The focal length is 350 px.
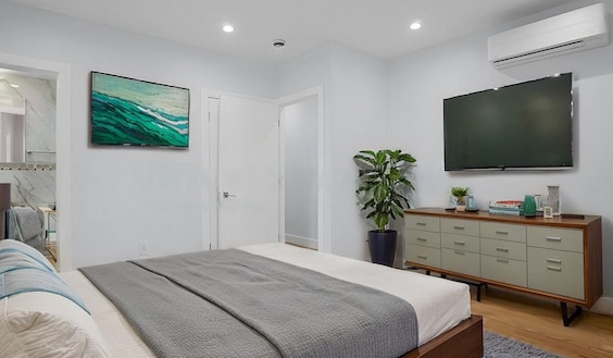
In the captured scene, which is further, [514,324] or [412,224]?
[412,224]

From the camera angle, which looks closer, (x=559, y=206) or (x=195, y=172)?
(x=559, y=206)

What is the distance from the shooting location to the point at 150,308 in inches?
56.1

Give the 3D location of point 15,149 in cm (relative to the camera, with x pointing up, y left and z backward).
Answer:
(43, 426, -515)

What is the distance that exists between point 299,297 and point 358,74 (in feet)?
10.4

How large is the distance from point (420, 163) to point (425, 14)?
5.28 feet

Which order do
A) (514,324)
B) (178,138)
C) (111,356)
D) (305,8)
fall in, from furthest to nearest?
1. (178,138)
2. (305,8)
3. (514,324)
4. (111,356)

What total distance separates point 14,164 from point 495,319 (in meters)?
6.29

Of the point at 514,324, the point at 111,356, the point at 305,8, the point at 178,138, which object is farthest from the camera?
the point at 178,138

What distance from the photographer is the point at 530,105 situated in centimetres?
316

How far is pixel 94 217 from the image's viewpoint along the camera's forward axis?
329cm

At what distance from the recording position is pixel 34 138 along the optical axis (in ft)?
17.3

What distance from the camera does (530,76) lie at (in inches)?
128

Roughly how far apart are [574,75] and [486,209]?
138 cm

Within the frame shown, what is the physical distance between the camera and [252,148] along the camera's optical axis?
4.37 metres

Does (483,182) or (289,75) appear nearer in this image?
(483,182)

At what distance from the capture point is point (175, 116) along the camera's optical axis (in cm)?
378

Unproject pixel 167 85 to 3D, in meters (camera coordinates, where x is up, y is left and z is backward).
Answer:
(0.99, 1.47, -3.74)

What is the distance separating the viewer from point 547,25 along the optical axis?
9.64 feet

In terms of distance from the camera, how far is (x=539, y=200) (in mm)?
3078

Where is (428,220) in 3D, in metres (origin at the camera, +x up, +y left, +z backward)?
(-0.41, -1.20, -3.47)

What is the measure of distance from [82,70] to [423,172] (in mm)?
3661

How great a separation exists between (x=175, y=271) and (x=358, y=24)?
2798mm
